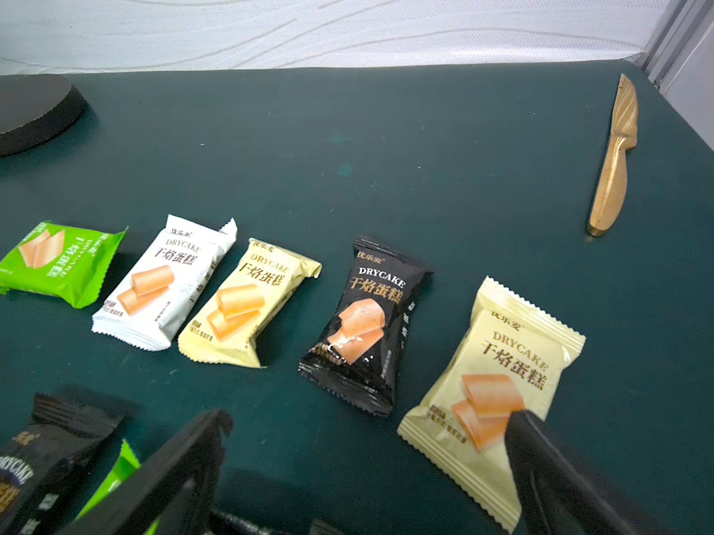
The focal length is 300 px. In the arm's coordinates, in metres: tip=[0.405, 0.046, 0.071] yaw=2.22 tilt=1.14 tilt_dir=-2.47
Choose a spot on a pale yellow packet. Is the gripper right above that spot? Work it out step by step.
Pale yellow packet: pixel (492, 384)
Going straight down, the gripper lands at: (359, 463)
Gap right in the image: about 0.068 m
Gap up in the image: about 0.032 m
Image right, in the arm's axes = (cos(yaw), sin(yaw)) = (cos(2.22), sin(2.22)) = (-0.605, 0.797)
Image up, in the arm's axes = (-sin(yaw), cos(yaw)) = (-0.797, -0.605)
Move = gap right * image right + gap up * image up = 0.068 * (-0.605, 0.797) + 0.032 * (-0.797, -0.605) = (-0.067, 0.035) m
New position = tip + move = (0.405, 0.046) + (-0.067, 0.035) = (0.338, 0.081) m
Distance to move = sqrt((-0.067)^2 + 0.035^2) = 0.076 m
Lined up (within 0.02 m)? 0.076 >= 0.02, so no
